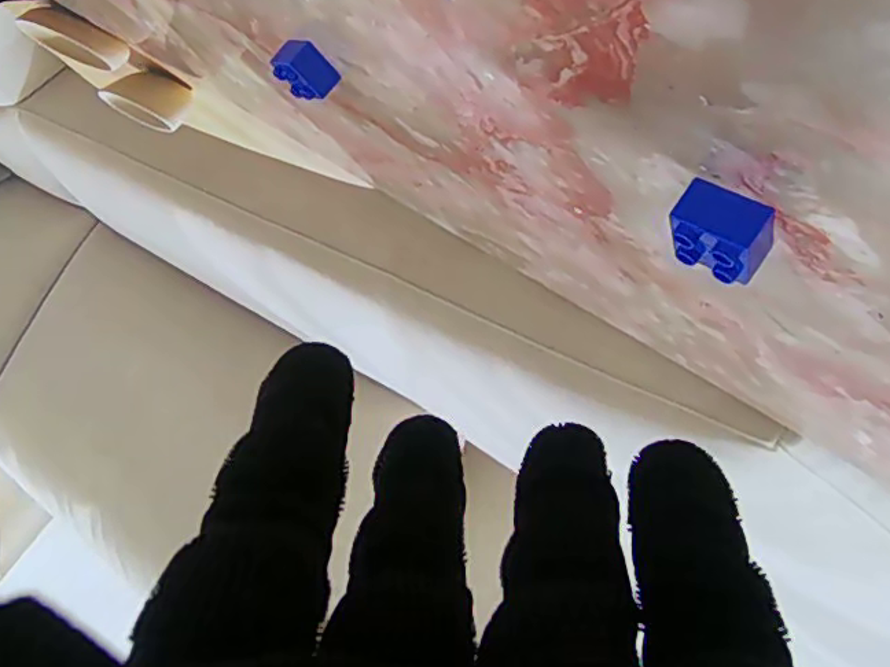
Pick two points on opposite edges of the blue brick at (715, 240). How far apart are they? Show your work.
Real size: about 3.0 cm
Endpoints: (704, 267), (737, 193)
Apparent size = sqrt((737 - 704)^2 + (267 - 193)^2) = 81 px
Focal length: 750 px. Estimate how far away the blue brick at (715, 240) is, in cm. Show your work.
Distance = focal length * real size / apparent size = 750 * 3.0 / 81 = 27.8 cm
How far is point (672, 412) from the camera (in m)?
0.476
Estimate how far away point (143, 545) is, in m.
0.584
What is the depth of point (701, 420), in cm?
46.8
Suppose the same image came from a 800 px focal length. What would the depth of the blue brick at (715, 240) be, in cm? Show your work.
Distance = focal length * real size / apparent size = 800 * 3.0 / 81 = 29.6 cm
